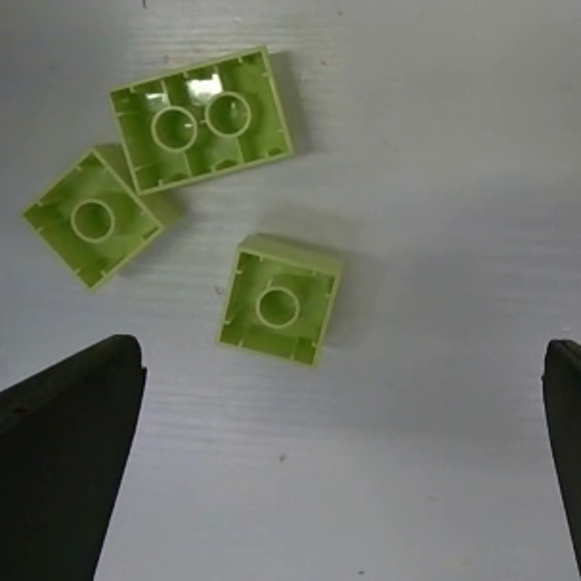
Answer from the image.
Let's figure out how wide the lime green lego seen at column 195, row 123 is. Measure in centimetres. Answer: roughly 3.1 centimetres
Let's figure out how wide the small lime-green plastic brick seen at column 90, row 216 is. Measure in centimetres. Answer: roughly 2.9 centimetres
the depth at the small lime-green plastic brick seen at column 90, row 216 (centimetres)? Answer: roughly 22.3 centimetres
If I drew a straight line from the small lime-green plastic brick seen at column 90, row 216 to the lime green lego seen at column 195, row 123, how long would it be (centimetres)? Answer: roughly 4.4 centimetres
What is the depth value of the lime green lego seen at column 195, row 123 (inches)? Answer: roughly 8.4 inches
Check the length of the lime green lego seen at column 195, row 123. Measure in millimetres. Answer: roughly 46 millimetres
